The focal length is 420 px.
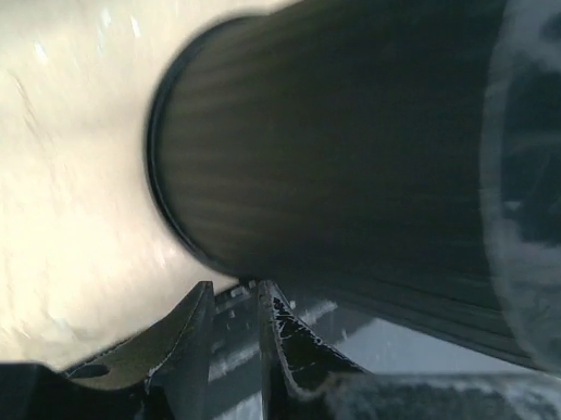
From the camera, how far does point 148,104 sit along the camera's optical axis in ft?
1.067

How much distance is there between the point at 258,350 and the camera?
404 mm

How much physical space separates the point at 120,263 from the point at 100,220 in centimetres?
3.8

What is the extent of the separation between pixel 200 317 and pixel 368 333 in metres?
0.408

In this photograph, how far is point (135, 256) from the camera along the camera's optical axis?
1.104 ft

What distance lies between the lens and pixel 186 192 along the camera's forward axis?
30.4cm

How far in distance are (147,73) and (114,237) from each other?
0.130 meters

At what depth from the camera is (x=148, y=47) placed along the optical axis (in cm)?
31.9

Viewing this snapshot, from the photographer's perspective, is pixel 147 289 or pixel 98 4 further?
pixel 147 289

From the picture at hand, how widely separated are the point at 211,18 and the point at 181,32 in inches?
1.14

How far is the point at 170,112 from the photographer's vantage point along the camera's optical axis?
1.051 feet

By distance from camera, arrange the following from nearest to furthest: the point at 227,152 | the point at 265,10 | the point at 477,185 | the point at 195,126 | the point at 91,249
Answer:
1. the point at 477,185
2. the point at 227,152
3. the point at 195,126
4. the point at 91,249
5. the point at 265,10

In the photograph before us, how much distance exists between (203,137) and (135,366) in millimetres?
209

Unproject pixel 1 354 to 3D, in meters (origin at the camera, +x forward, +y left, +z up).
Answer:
(0.294, 0.204, -0.106)

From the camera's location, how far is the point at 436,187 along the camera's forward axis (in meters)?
0.146

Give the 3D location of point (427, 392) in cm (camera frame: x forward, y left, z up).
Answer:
(3.2, -1.1, -1.4)

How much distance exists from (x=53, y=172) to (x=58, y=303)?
9.9cm

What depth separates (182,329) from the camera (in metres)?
0.095

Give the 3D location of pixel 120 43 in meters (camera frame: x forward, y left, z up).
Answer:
(0.308, 0.119, 0.123)

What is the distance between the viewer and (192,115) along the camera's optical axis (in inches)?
11.17

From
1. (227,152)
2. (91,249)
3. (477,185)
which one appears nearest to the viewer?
(477,185)

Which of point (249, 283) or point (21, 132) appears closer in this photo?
point (21, 132)

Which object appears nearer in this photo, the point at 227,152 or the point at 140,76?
the point at 227,152
